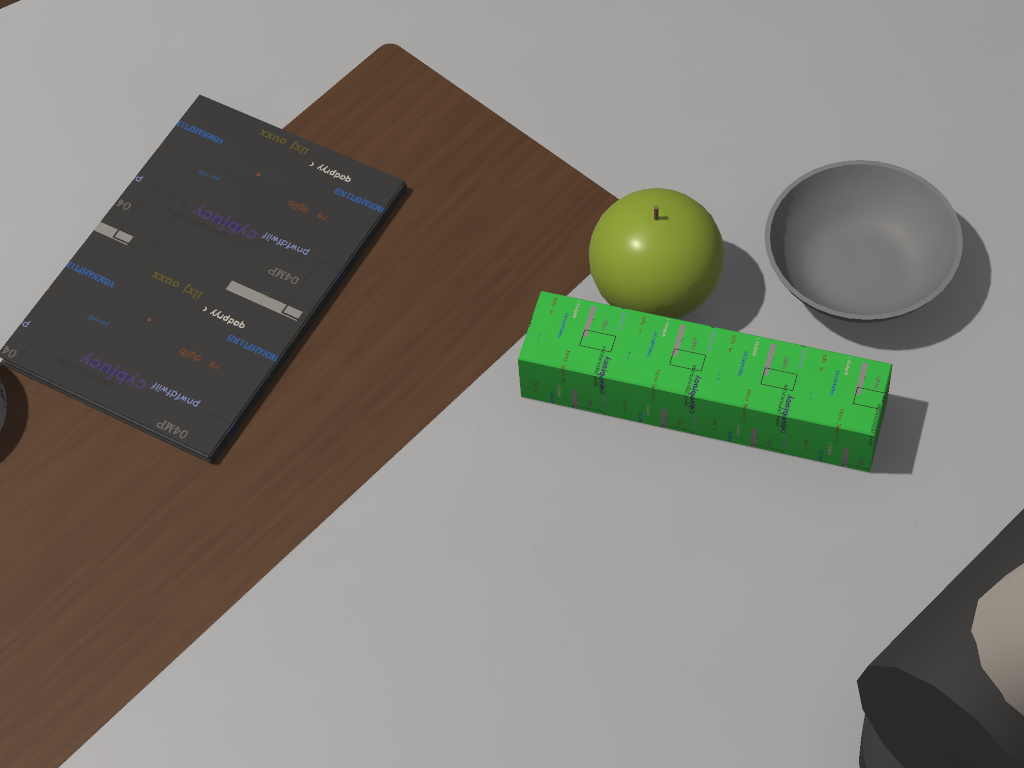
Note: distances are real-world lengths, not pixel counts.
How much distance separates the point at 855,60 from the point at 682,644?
0.407 meters

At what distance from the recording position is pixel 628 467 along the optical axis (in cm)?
136.8

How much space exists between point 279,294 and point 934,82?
0.413 meters

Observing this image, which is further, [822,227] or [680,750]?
[822,227]

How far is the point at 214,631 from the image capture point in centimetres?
132.7

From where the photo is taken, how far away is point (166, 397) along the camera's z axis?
1.397 m

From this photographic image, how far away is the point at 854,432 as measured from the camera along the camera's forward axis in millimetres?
1329

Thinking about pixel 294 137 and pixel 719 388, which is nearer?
pixel 719 388

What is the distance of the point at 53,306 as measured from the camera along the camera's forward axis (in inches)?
56.48

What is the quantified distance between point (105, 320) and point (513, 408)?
0.240 meters

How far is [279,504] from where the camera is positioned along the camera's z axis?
1.367 metres

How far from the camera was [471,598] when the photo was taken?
4.363ft

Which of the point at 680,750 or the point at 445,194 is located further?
the point at 445,194

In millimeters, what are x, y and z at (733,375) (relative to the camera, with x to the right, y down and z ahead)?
(119, -5, 1350)

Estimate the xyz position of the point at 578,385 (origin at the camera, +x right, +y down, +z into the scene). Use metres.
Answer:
(0.036, 0.001, 1.369)

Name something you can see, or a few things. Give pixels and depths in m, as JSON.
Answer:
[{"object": "bowl", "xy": [863, 240], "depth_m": 1.437}]

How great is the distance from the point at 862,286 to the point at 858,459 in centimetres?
11.9

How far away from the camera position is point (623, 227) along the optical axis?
4.508 feet
